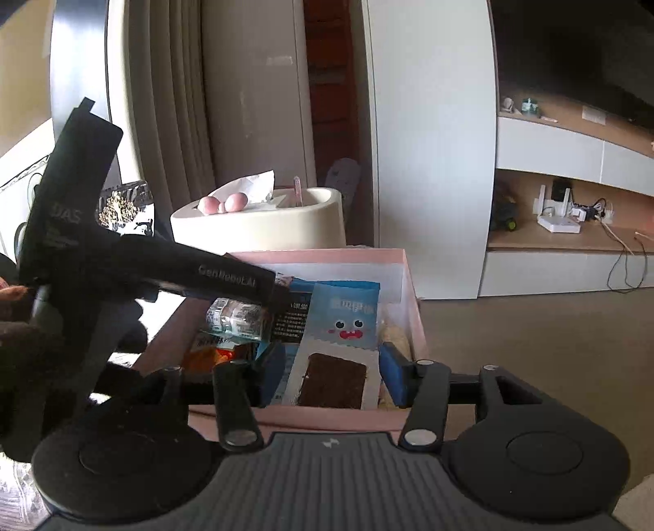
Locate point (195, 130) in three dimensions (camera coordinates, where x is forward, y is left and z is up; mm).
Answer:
(720, 378, 412)

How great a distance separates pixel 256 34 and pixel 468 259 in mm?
1103

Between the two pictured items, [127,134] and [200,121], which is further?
[200,121]

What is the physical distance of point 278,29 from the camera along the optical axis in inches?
26.77

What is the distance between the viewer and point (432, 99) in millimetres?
838

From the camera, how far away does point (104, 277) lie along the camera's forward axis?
0.319ft

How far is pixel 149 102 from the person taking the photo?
0.504 meters

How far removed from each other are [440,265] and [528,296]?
0.487 meters

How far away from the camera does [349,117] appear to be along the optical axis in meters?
1.133

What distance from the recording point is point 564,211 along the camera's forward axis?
121.6 centimetres

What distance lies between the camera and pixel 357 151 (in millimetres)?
1179

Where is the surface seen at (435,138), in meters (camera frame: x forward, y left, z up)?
(0.905, -0.351, 0.468)

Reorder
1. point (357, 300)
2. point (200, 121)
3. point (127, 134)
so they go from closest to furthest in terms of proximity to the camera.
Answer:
point (357, 300) < point (127, 134) < point (200, 121)

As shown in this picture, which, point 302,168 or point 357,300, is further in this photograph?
point 302,168

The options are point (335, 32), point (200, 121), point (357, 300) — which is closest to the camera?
point (357, 300)

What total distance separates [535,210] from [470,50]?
34.63 inches

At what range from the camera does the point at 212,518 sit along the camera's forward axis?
0.034 meters

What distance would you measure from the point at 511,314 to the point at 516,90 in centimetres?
91.4

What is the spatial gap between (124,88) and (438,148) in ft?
3.053

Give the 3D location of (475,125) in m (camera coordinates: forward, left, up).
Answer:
(0.858, -0.494, 0.517)

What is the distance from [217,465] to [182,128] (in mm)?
831

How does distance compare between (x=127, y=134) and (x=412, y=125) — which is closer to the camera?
(x=127, y=134)

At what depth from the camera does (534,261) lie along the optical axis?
1.082 m
